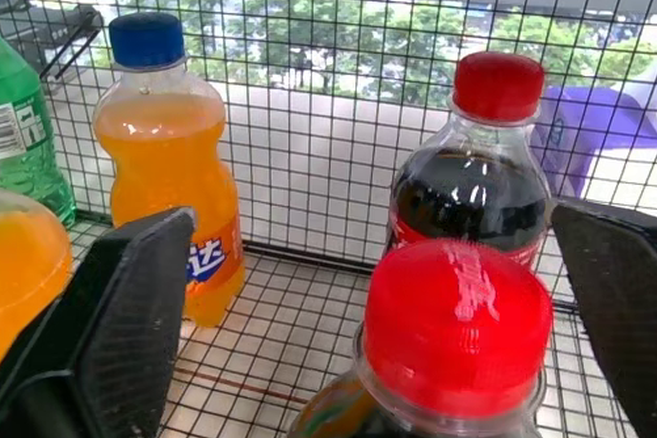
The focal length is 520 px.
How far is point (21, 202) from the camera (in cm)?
16.4
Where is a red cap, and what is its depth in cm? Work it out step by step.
Location: (458, 324)
Opposite edges: (367, 307), (544, 350)
Size in pixels = √((544 − 367)² + (350 − 307)²) = 182 px
Real size ≈ 2.7 cm
Depth = focal length × real size ÷ size in pixels = 520 × 2.7 ÷ 182 = 7.7 cm
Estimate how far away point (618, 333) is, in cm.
8.1
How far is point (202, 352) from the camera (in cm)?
27.1
